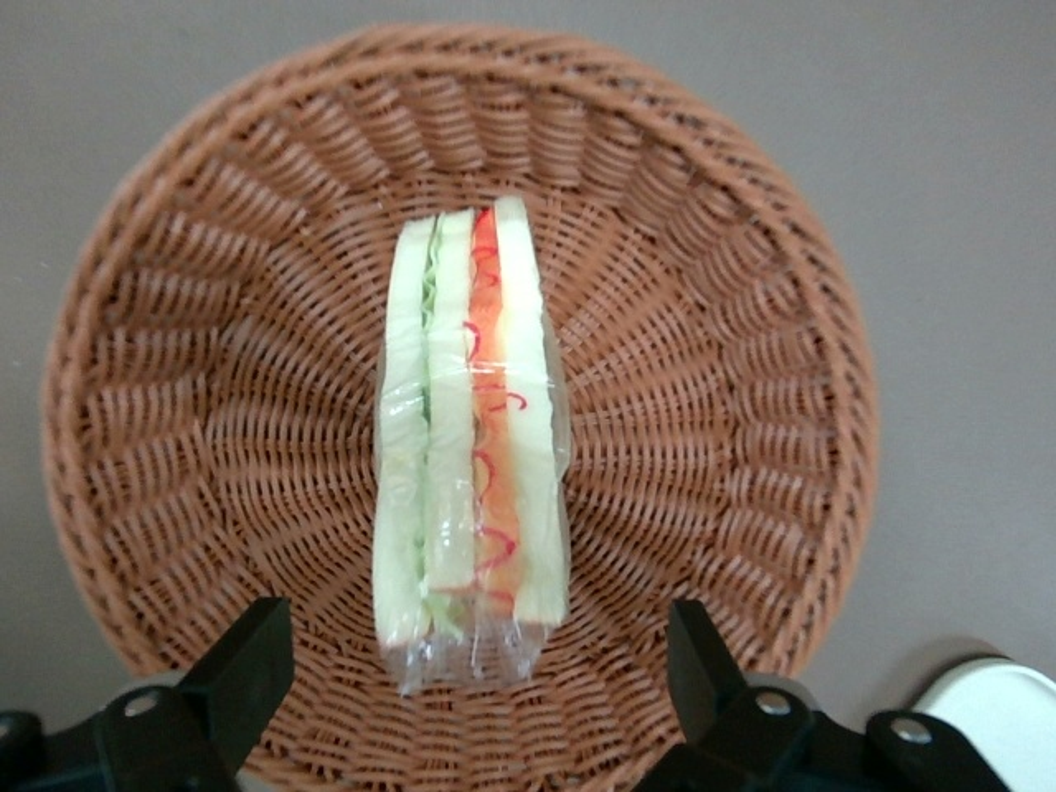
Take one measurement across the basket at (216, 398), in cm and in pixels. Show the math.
Real size ≈ 28.7 cm
Edges: (43, 409), (875, 409)
Size in the image = 875 - 43 = 832 px
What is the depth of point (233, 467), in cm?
26.7
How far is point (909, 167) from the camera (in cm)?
26.5
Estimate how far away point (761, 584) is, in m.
0.249
